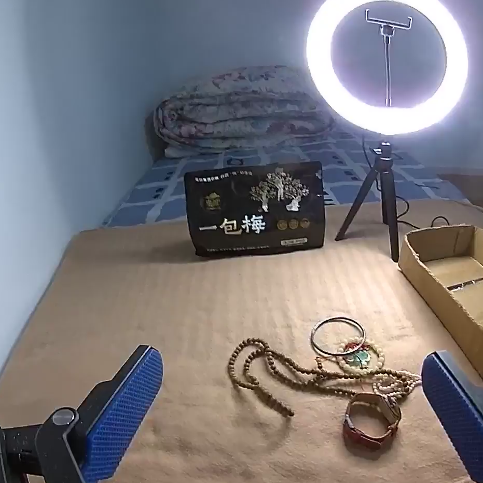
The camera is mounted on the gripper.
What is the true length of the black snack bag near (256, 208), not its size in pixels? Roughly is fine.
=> 24 cm.
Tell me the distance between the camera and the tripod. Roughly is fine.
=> 52 cm.
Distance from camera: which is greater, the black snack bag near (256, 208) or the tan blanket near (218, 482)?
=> The black snack bag.
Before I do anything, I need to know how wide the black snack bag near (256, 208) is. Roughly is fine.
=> 15 cm.
